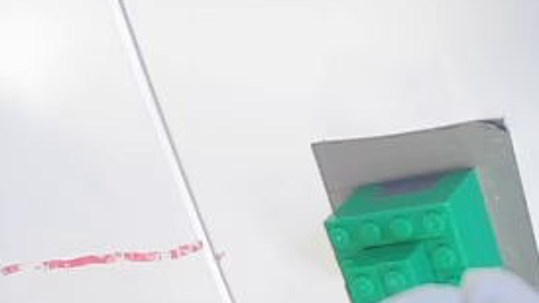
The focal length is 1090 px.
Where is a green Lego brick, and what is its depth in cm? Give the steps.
Pixel: (378, 272)
Edge pixels: (349, 285), (428, 254)
Apparent span = sqrt((428 - 349)**2 + (285 - 254)**2) = 85 px
Physical span ~ 1.9 cm
Distance = focal length * physical span / apparent span = 1090 * 1.9 / 85 = 24.4 cm
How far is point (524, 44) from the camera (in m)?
0.237
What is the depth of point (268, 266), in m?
0.287
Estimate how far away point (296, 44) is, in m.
0.260
